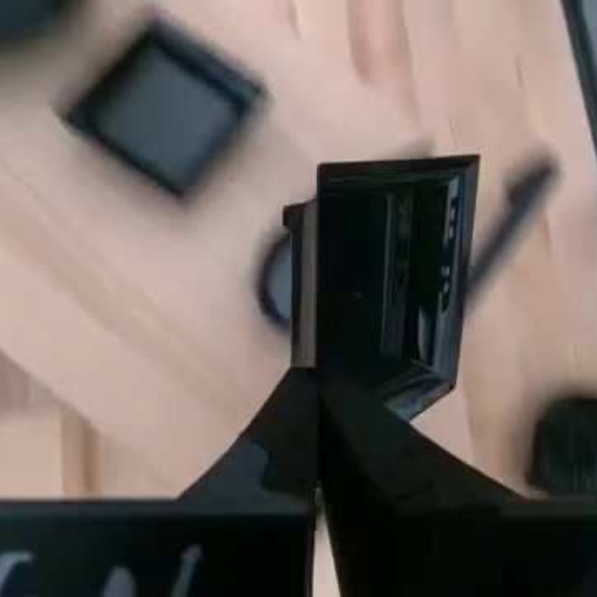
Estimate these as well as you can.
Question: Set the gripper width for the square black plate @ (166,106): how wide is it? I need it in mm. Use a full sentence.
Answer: The true width of the square black plate @ (166,106) is 57 mm.

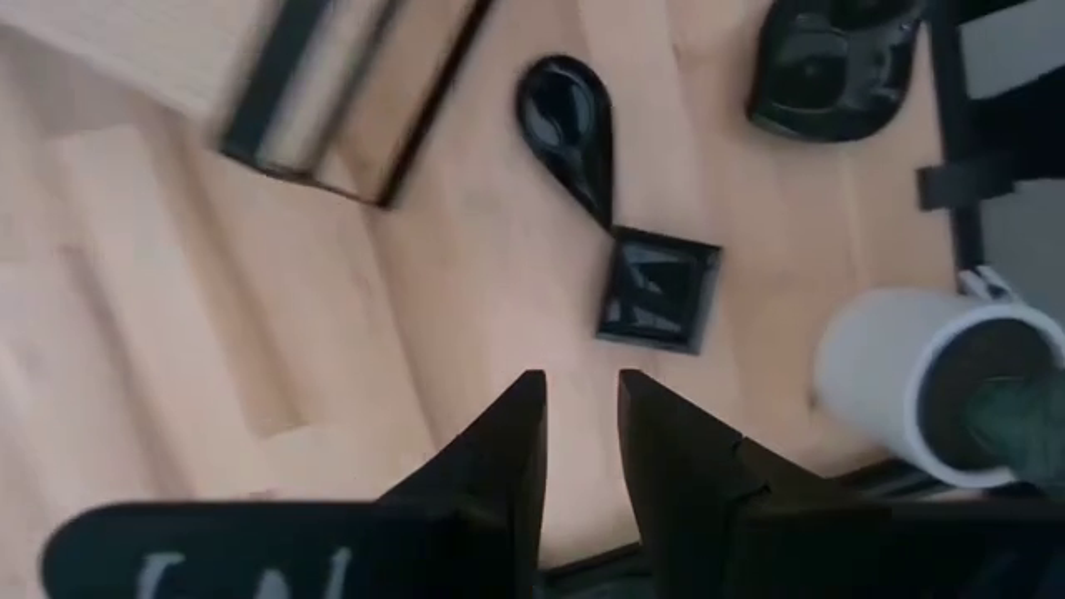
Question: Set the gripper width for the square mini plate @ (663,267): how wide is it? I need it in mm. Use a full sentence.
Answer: The true width of the square mini plate @ (663,267) is 60 mm.

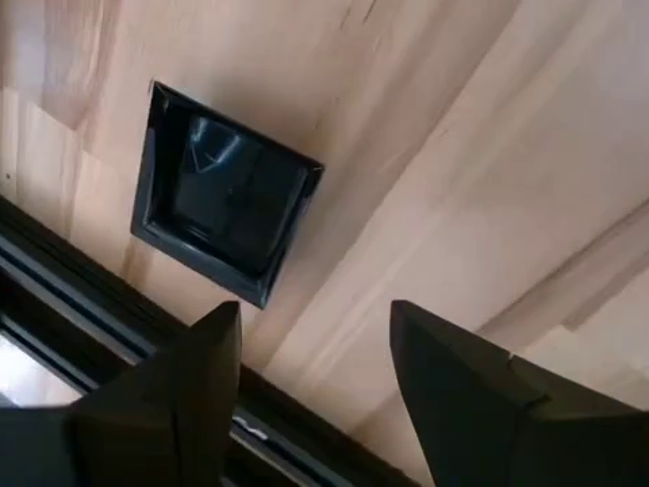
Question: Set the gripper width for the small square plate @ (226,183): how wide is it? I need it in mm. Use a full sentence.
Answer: The true width of the small square plate @ (226,183) is 59 mm.

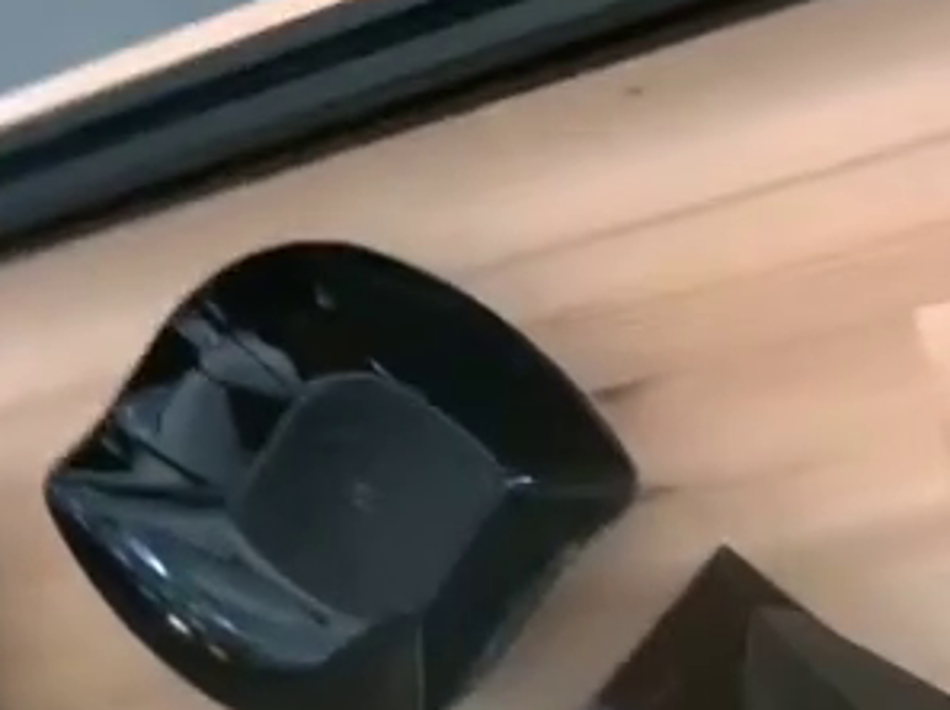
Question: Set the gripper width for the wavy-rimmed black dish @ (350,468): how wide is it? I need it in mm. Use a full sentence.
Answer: The true width of the wavy-rimmed black dish @ (350,468) is 87 mm.

